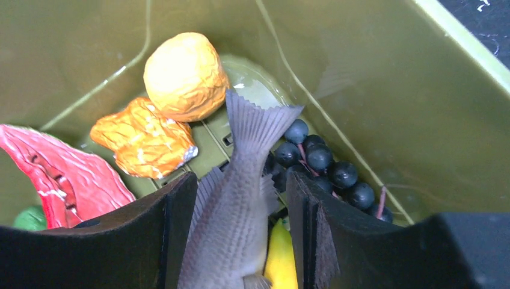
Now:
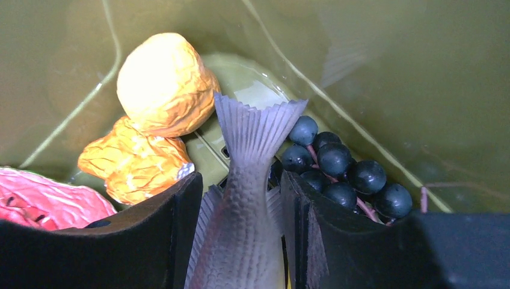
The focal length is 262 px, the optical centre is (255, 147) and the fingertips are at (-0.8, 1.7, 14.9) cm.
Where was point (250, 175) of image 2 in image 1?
[249, 162]
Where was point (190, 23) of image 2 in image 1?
[214, 26]
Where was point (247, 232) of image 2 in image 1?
[241, 208]
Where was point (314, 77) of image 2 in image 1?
[310, 88]
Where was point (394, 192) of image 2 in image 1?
[362, 188]
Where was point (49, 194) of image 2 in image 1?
[66, 158]
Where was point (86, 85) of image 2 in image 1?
[110, 65]
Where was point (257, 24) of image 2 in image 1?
[271, 38]
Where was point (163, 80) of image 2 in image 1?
[187, 73]
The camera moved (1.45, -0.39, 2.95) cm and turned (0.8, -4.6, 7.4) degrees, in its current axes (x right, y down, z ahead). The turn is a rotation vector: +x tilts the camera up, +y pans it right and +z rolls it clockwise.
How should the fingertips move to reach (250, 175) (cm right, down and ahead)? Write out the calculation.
In image 1: (249, 162)
Lens distortion: small
Corrected for the turn = (249, 162) rotated by (-0.8, 4.6, -7.4) degrees = (272, 165)
Shift in x = 272 - 250 = 22 px
Pixels from centre = 272 - 255 = 17 px
Depth = (focal length * move right - pixels from centre * move ahead) / shift = (262 * 1.45 - 17 * 2.95) / 22 = (379.9 - 50.15) / 22 = 329.75 / 22 = 15.0 cm
Right of the camera = (x - centre x) * depth / focal length = (250 - 255) * 15.0 / 262 = -0.3 cm
Down from the camera = (y - centre y) * depth / focal length = (175 - 147) * 15.0 / 262 = 1.6 cm
From the fingertips = (right, down, depth) - fingertips = (-0.3, 1.6, 15.0) - (-0.8, 1.7, 14.9) = (0.5, -0.1, 0.1) cm
Would closing now pinch that exact spot? yes
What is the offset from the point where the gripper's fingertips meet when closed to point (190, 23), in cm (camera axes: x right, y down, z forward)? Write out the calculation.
In image 1: (214, 26)
Lens distortion: small
Corrected for the turn = (214, 26) rotated by (-0.8, 4.6, -7.4) degrees = (221, 37)
Shift in x = 221 - 190 = 31 px
Pixels from centre = 221 - 255 = -34 px
Depth = (focal length * move right - pixels from centre * move ahead) / shift = (262 * 1.45 - (-34) * 2.95) / 31 = (379.9 - (-100.3)) / 31 = 480.2 / 31 = 15.5 cm
Right of the camera = (x - centre x) * depth / focal length = (190 - 255) * 15.5 / 262 = -3.8 cm
Down from the camera = (y - centre y) * depth / focal length = (23 - 147) * 15.5 / 262 = -7.3 cm
From the fingertips = (right, down, depth) - fingertips = (-3.8, -7.3, 15.5) - (-0.8, 1.7, 14.9) = (-3.0, -9.0, 0.6) cm
Would closing now pinch that exact spot? no
